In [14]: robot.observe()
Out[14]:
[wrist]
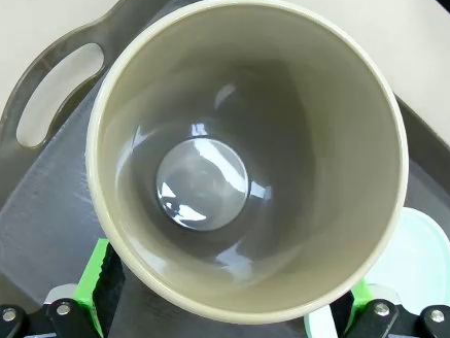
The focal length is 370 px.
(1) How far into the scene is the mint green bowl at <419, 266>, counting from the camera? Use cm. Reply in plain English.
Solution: The distance from the camera to the mint green bowl at <419, 266> is 24.0 cm.
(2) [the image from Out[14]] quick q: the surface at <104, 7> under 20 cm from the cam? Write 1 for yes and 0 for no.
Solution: 0
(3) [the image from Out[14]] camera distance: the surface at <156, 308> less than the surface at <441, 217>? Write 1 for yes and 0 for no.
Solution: 1
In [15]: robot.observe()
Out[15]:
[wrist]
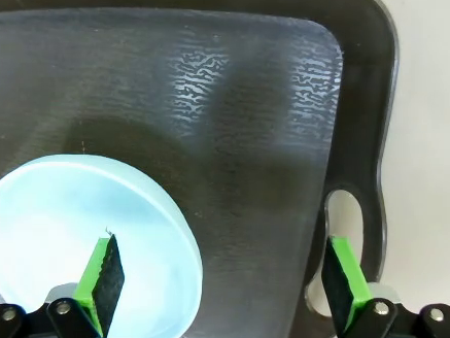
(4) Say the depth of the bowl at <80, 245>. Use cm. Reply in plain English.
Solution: The bowl at <80, 245> lies at roughly 15.8 cm from the camera.
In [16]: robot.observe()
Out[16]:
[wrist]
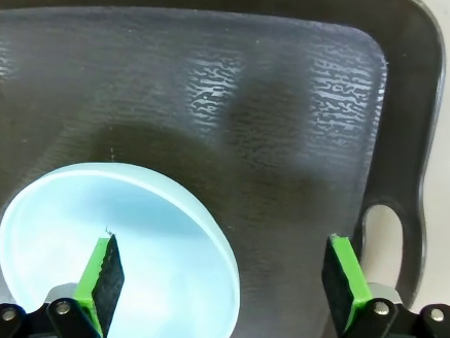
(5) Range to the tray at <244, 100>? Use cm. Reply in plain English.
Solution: From the lens, the tray at <244, 100> is about 17.3 cm away.
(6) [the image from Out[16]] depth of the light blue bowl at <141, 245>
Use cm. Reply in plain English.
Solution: Measured from the camera, the light blue bowl at <141, 245> is 16.9 cm away.
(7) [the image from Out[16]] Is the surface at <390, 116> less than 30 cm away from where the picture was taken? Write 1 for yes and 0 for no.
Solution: 1
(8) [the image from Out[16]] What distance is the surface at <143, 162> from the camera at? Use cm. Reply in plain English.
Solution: In camera coordinates, the surface at <143, 162> has a depth of 18.7 cm.
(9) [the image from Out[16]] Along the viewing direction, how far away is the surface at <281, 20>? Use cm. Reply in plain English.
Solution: The photo places the surface at <281, 20> at a depth of 15.8 cm.
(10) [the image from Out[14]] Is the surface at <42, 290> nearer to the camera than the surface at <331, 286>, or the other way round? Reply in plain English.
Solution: Of the surface at <331, 286> and the surface at <42, 290>, nearest the camera position is the surface at <331, 286>.
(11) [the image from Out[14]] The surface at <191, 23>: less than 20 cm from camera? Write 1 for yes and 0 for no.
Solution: 1
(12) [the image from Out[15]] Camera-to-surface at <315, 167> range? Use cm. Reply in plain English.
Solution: Looking through the camera, the surface at <315, 167> is about 19.3 cm away.
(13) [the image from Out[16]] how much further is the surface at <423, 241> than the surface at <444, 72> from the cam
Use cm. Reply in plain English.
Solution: Along the optical axis, the surface at <423, 241> is offset behind the surface at <444, 72> by 2.2 cm.
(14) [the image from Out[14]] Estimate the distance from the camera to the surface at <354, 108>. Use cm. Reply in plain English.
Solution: The surface at <354, 108> has a depth from the camera of 11.0 cm.
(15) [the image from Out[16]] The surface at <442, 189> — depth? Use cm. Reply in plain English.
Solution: In camera coordinates, the surface at <442, 189> has a depth of 18.5 cm.
